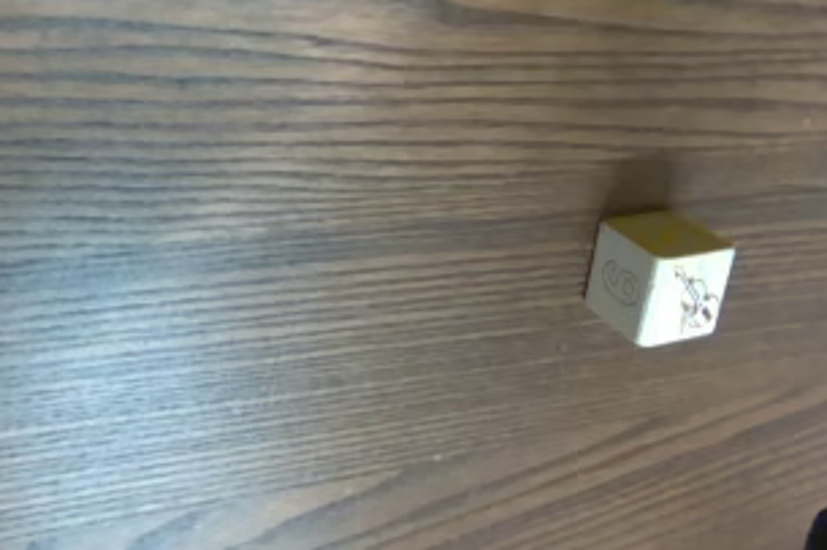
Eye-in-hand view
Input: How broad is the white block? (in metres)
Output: 0.04
